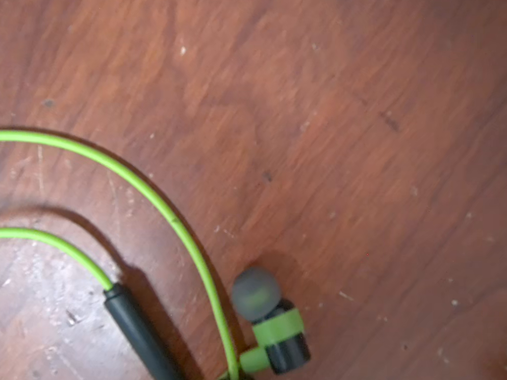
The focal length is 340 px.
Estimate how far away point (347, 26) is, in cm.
7.8
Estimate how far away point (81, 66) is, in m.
0.080
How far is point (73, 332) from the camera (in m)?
0.091
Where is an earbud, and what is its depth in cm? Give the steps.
Location: (266, 310)
Edge pixels: (260, 268), (278, 374)
Apparent span = sqrt((278 - 260)^2 + (374 - 268)^2) = 108 px
Physical span ≈ 2.6 cm
Depth = focal length * physical span / apparent span = 340 * 2.6 / 108 = 8.2 cm
